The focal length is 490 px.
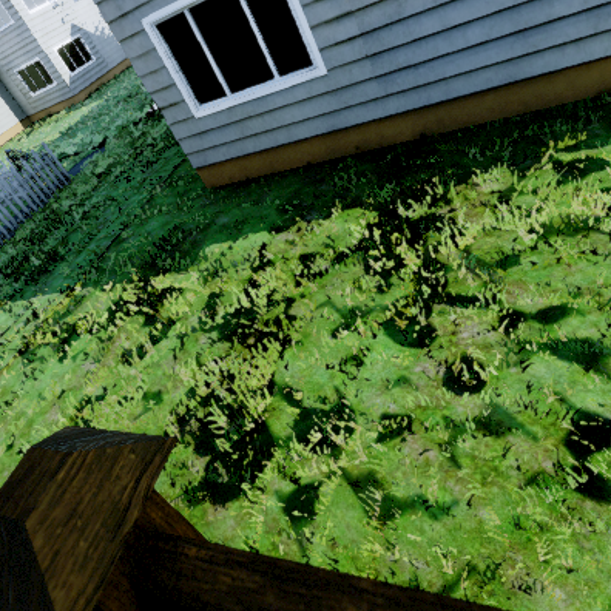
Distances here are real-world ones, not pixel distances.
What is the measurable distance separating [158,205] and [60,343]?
2.72 m

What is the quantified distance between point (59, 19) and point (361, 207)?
22641mm

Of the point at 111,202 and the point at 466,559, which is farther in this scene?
the point at 111,202

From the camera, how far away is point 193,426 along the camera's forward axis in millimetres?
4059

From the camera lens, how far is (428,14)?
4732mm

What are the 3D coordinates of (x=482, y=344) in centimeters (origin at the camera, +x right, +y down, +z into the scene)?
(118, 23, 355)

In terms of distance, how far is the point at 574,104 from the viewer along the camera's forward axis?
16.8 feet

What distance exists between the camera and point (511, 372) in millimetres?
3330

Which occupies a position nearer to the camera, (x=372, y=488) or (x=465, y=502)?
(x=465, y=502)

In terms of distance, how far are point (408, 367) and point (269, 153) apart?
157 inches

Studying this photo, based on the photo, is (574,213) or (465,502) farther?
(574,213)

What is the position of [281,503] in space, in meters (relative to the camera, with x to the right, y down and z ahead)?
(-0.17, 1.19, 3.27)

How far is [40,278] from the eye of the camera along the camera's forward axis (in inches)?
300

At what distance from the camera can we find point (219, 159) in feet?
22.3

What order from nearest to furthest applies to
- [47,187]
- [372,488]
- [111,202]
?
[372,488] → [111,202] → [47,187]

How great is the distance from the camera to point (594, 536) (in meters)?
2.61

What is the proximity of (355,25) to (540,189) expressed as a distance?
2541 mm

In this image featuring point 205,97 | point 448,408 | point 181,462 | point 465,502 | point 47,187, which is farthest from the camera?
point 47,187

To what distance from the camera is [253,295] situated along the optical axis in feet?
16.0

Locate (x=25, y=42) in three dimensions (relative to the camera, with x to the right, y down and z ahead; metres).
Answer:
(-12.49, -11.68, 19.47)

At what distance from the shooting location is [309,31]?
16.8 feet

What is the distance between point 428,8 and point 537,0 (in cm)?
97

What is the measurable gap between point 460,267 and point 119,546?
145 inches
